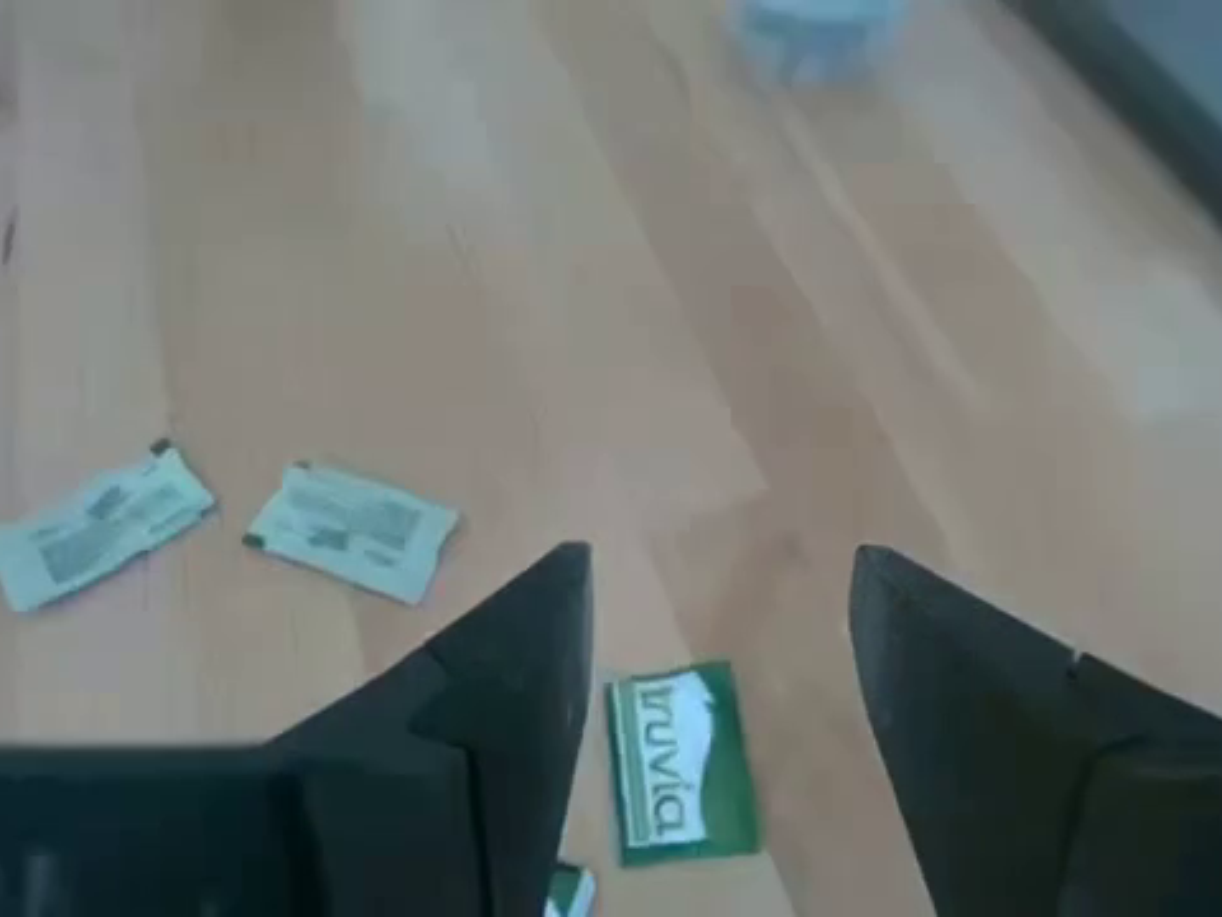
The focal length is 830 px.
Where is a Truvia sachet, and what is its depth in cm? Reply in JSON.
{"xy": [670, 755], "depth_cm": 23.4}
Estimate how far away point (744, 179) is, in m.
0.356
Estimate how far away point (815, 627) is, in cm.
25.6
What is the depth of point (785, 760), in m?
0.236
